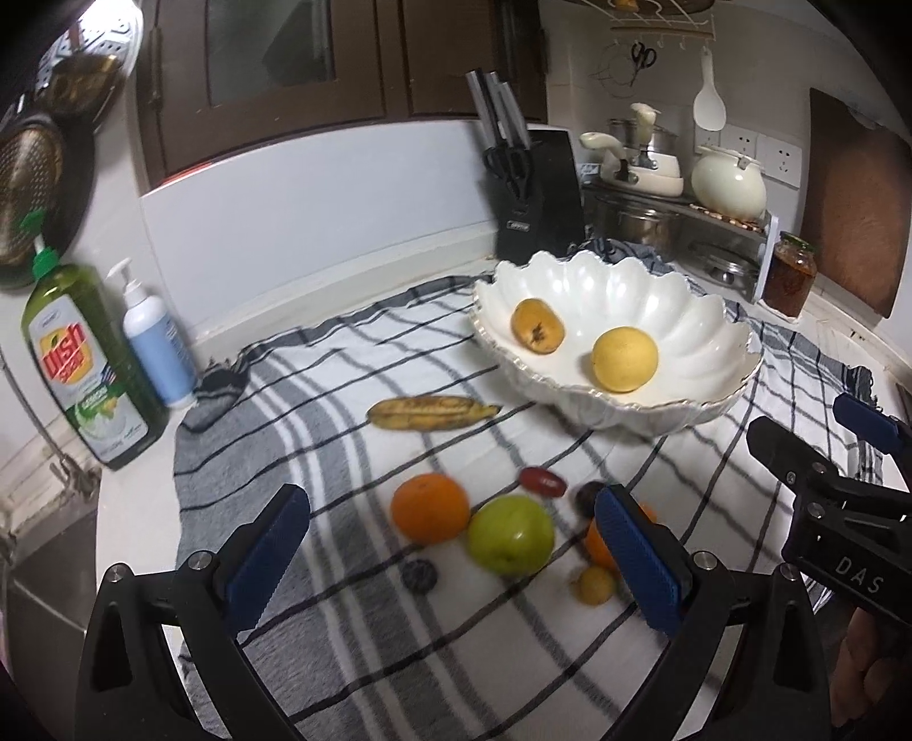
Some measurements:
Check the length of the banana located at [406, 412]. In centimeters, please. 10.3
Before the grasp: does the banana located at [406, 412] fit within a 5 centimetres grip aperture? yes
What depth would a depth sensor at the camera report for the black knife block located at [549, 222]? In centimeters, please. 49.3
